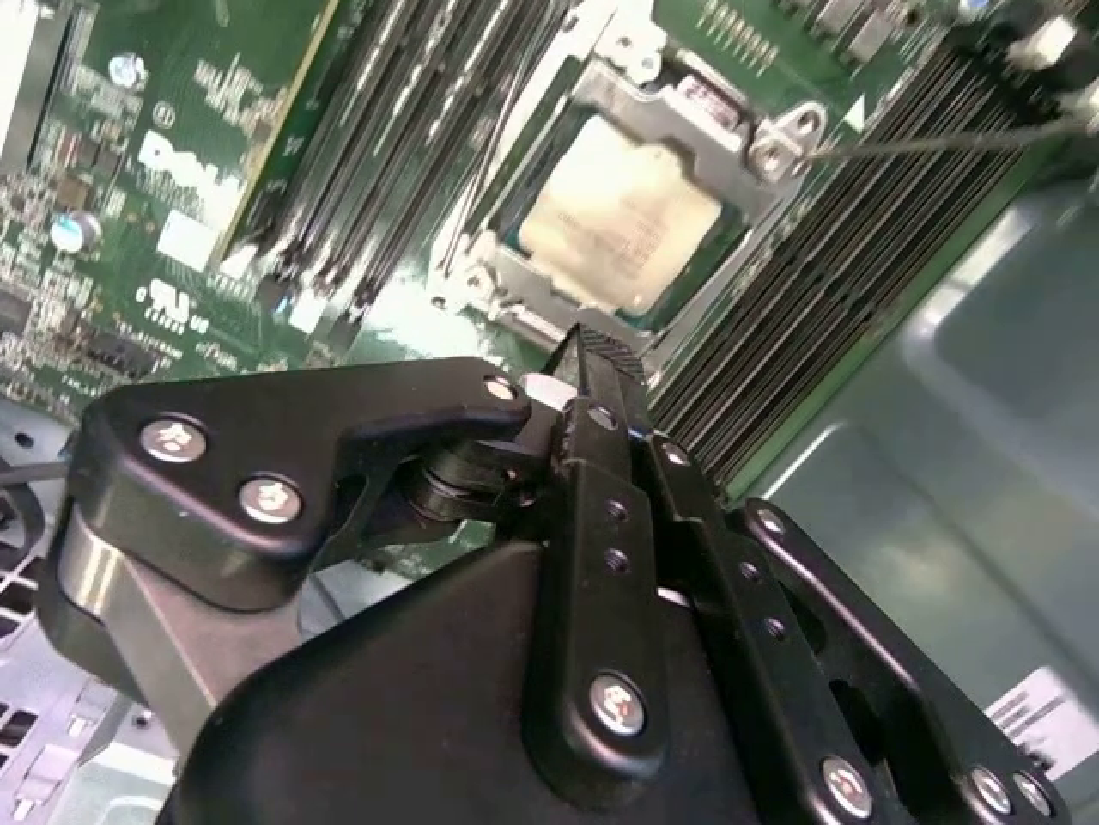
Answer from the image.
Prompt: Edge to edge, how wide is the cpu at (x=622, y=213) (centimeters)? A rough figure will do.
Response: 4 centimeters.

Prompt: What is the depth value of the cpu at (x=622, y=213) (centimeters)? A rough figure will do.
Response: 18 centimeters.

